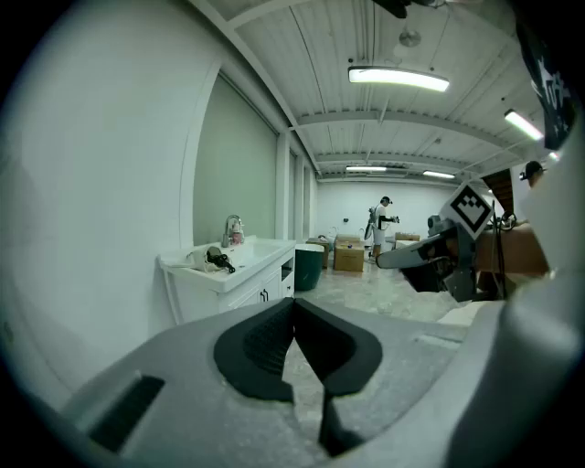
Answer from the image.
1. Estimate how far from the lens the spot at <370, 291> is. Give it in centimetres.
180.3cm.
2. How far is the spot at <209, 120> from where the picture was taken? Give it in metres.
0.937m.
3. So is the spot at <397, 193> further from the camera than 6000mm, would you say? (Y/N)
N.
